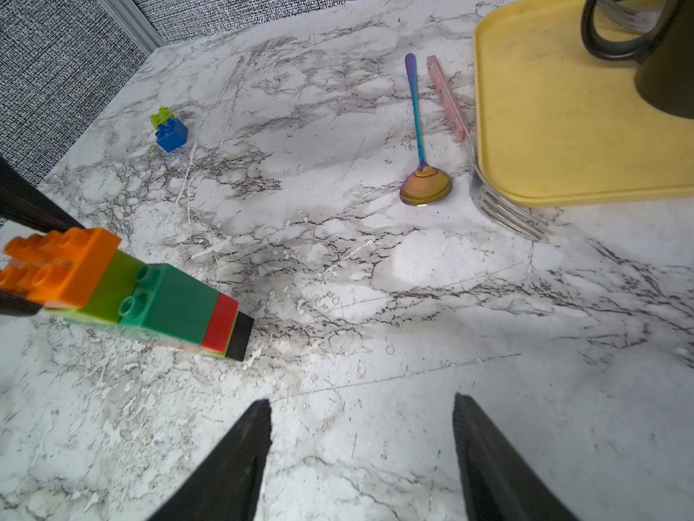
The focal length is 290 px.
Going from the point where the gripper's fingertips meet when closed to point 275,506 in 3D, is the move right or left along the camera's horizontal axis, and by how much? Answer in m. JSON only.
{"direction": "left", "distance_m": 0.047}

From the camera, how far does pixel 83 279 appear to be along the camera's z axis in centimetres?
12.3

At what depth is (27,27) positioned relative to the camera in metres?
0.565

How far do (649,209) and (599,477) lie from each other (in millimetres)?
145

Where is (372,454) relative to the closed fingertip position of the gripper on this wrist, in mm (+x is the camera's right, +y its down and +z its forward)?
(10, 56, 75)

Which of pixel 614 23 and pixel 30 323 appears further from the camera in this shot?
pixel 30 323

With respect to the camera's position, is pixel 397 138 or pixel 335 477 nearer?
pixel 335 477

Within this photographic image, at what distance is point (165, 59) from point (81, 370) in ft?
2.022

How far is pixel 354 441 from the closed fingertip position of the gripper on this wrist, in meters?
0.097

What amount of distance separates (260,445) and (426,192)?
0.180 m

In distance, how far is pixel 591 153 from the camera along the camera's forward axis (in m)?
0.194

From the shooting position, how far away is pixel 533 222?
0.619ft

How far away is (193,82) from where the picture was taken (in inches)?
20.34

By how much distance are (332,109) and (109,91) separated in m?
0.661

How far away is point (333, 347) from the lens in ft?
0.683

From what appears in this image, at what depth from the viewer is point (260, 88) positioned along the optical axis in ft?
1.368

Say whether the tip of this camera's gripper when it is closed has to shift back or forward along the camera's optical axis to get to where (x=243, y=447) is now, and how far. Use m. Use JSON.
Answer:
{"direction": "back", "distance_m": 0.019}

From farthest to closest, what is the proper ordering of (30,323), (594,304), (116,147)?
(116,147) > (30,323) > (594,304)

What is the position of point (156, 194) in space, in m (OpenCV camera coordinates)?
(-0.247, -0.081, 0.391)

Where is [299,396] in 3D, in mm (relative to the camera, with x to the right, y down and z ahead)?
(-32, 86, 202)

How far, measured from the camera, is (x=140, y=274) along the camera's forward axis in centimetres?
15.6

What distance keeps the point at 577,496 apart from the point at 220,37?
75.3cm

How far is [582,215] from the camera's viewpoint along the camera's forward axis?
182 millimetres

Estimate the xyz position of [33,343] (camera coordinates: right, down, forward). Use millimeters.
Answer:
(-350, 86, 345)

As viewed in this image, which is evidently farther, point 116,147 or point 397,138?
point 116,147

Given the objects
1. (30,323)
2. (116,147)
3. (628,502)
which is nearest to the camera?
(628,502)

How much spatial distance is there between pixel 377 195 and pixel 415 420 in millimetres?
163
